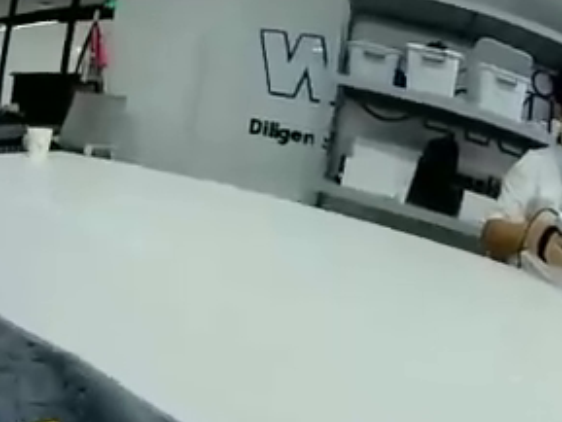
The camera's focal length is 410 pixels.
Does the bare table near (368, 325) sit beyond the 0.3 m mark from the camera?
Yep.

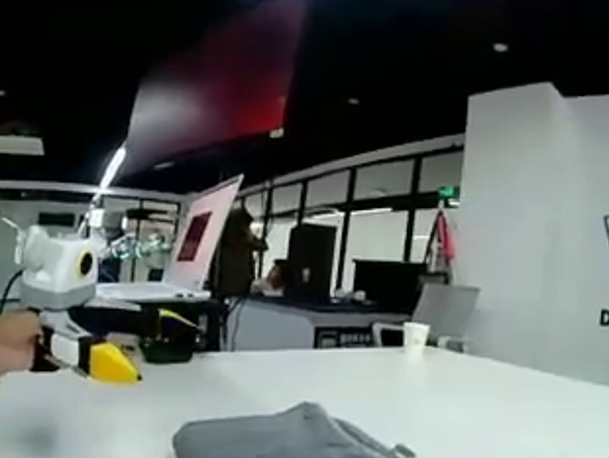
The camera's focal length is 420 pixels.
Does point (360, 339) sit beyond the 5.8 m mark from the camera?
Nope.

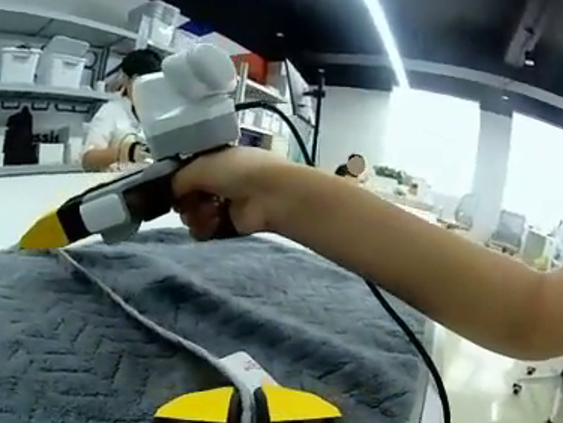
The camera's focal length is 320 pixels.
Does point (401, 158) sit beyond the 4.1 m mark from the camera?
Yep.

